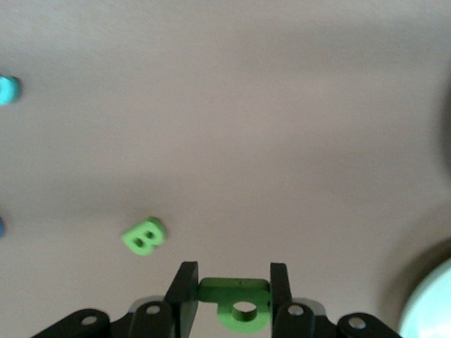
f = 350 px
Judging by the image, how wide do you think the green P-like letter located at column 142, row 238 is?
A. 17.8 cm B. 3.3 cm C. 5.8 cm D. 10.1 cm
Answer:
B. 3.3 cm
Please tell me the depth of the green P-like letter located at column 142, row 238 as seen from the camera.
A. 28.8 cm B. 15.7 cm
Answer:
A. 28.8 cm
